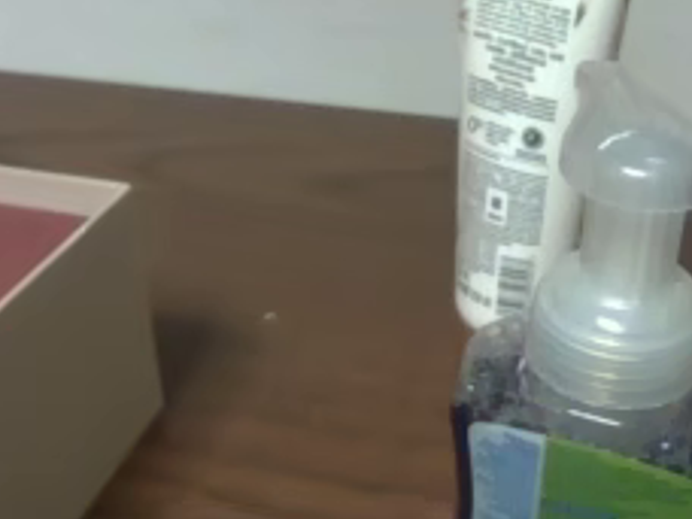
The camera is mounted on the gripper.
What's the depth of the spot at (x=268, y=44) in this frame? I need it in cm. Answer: 63.0
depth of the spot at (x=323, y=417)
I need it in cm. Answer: 38.0
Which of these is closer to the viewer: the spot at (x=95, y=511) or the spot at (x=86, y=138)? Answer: spot at (x=95, y=511)
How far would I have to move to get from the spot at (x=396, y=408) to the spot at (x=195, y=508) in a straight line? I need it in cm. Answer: 8.3
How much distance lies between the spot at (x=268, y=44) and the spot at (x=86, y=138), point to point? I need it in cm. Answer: 12.1
